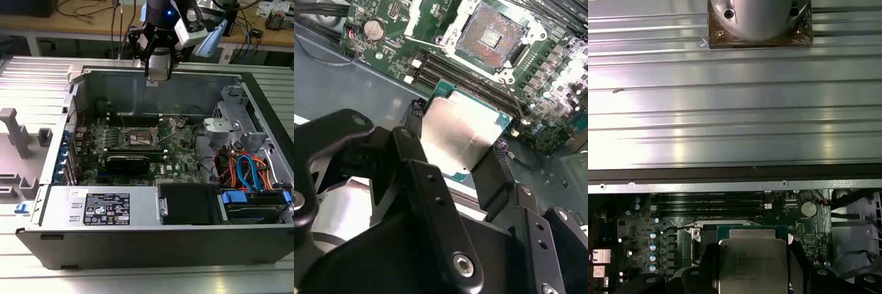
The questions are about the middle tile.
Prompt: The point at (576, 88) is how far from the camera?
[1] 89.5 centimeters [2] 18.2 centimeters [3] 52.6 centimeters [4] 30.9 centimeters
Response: 4

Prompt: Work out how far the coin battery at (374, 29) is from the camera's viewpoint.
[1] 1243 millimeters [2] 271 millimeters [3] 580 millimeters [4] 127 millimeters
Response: 2

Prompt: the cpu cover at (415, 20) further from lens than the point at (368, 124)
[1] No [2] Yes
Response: 2

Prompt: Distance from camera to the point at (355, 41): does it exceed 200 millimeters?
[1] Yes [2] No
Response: 1

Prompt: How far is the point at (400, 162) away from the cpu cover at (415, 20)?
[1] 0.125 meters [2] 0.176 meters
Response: 2

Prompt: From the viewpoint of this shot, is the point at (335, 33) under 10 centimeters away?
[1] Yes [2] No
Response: 2

